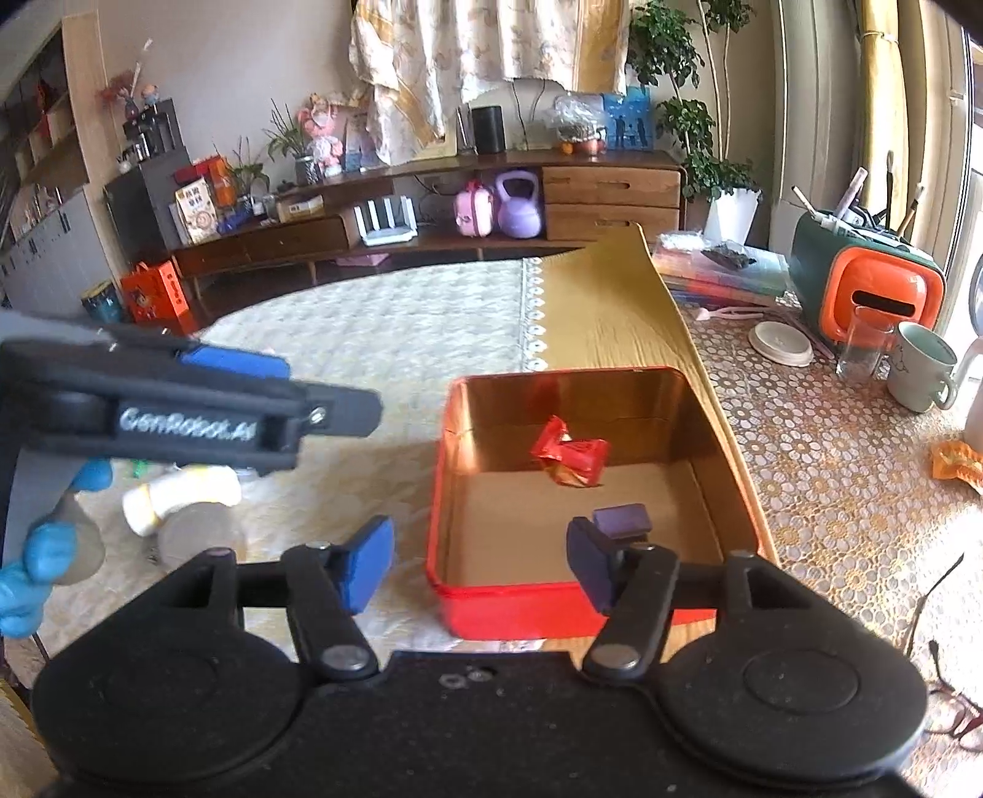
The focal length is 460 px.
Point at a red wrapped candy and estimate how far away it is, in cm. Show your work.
Location: (572, 455)
Edges: (537, 439), (601, 472)
Apparent size = √((601 − 537)² + (472 − 439)²) = 72 px
Physical size ≈ 5.6 cm
Distance = focal length × physical size ÷ apparent size = 460 × 5.6 ÷ 72 = 35.8 cm
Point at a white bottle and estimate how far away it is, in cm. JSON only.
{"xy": [185, 495], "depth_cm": 32.0}
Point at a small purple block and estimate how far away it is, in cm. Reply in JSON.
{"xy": [622, 520], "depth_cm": 28.4}
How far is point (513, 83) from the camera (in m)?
1.52
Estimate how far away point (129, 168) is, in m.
1.76
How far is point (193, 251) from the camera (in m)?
1.96
